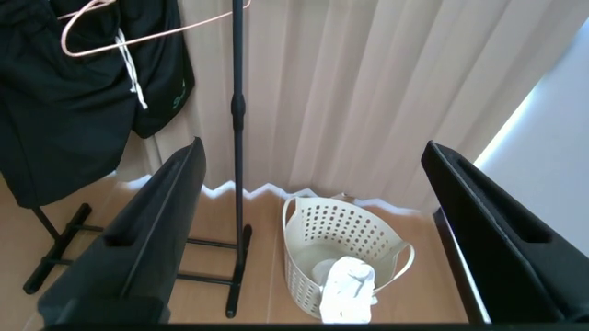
camera depth of point (208, 224) - 1442 mm
closer: point (201, 237) or point (435, 62) - point (435, 62)
depth reading for point (522, 74) - 1057 mm
point (479, 63) depth (from camera) - 1022 mm
true distance point (368, 272) to point (479, 63) - 826 mm
